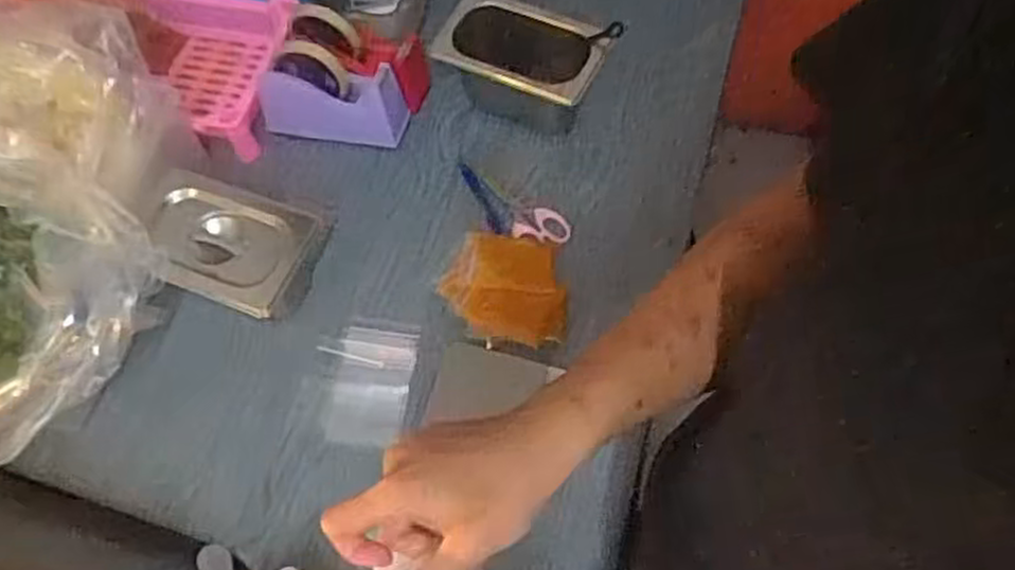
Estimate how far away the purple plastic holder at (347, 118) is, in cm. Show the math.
Endpoints: (261, 113), (406, 104)
Physical size ≈ 16.3 cm
Size in the image = √((406 - 261)² + (113 - 104)²) = 145 px
Focal length ≈ 820 px
Distance = focal length × physical size / size in the image = 820 × 16.3 / 145 = 92.2 cm
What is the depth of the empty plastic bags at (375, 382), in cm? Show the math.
Endpoints: (368, 319), (368, 447)
Physical size ≈ 12.6 cm
Size in the image = 447 - 319 = 128 px
Distance = focal length × physical size / size in the image = 820 × 12.6 / 128 = 80.7 cm
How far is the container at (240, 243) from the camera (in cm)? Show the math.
Endpoints: (150, 222), (313, 274)
Physical size ≈ 17.1 cm
Size in the image = √((313 - 150)² + (274 - 222)²) = 171 px
Distance = focal length × physical size / size in the image = 820 × 17.1 / 171 = 82.0 cm
